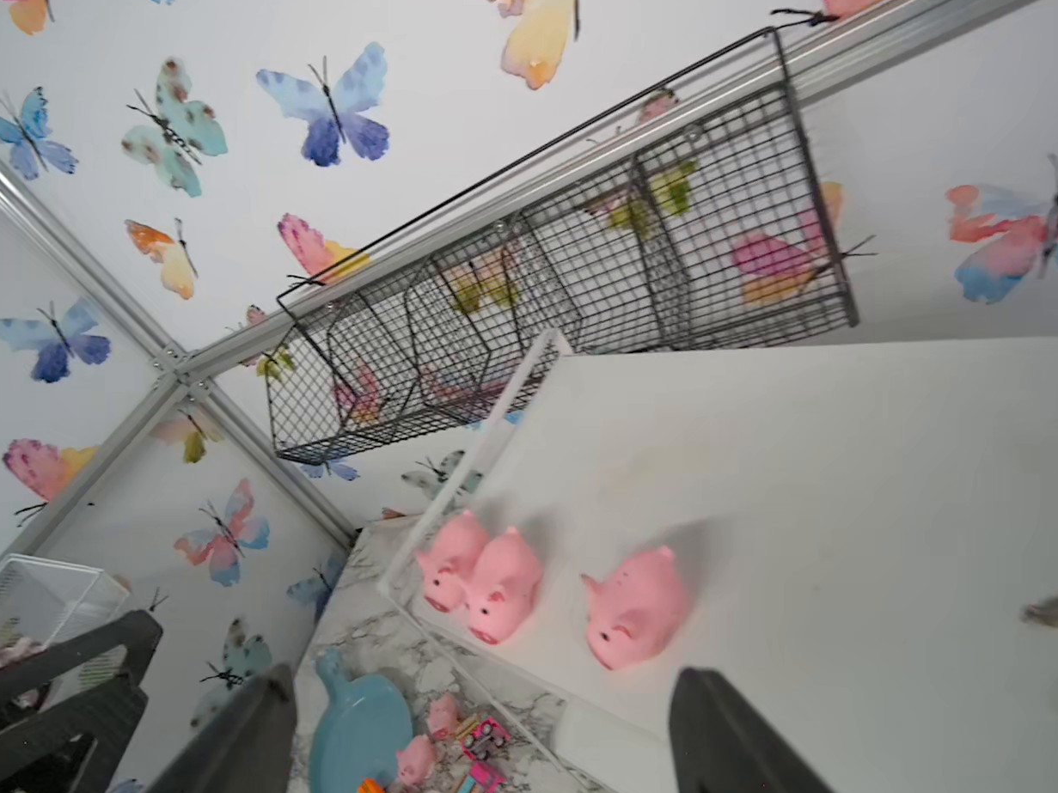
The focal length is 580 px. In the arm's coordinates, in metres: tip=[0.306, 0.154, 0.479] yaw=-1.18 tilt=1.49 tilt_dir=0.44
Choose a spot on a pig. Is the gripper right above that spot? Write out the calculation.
Pig: at (643, 604)
Spot straight below the gripper: below the image
Offset right in the image ≈ 0.008 m
Offset up in the image ≈ 0.097 m
Image right, in the arm's axes = (cos(yaw), sin(yaw)) = (cos(-1.18), sin(-1.18)) = (0.381, -0.925)
Image up, in the arm's axes = (-sin(yaw), cos(yaw)) = (0.925, 0.381)
Move = offset right * image right + offset up * image up = 0.008 * (0.381, -0.925) + 0.097 * (0.925, 0.381) = (0.093, 0.030) m
Goal = tip + move = (0.306, 0.154) + (0.093, 0.030) = (0.399, 0.184) m
Length of the move = sqrt(0.093^2 + 0.030^2) = 0.098 m
Lined up (within 0.02 m)? 0.098 >= 0.02, so no
